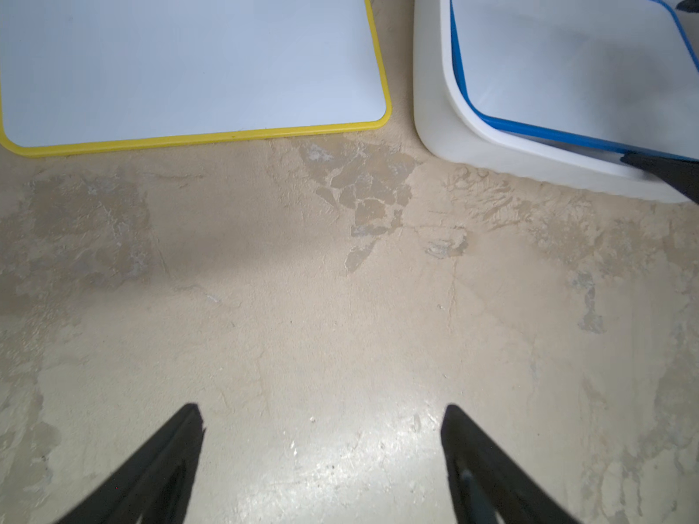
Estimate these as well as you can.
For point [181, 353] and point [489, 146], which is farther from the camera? point [489, 146]
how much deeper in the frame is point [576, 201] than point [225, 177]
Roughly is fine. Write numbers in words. ten centimetres
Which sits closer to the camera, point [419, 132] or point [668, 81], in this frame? point [419, 132]
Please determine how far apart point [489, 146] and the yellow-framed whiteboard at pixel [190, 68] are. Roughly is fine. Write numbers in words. twenty-four centimetres
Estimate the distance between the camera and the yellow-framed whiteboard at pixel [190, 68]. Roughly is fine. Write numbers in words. twenty-two centimetres
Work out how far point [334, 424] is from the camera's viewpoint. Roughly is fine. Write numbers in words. twenty-three centimetres
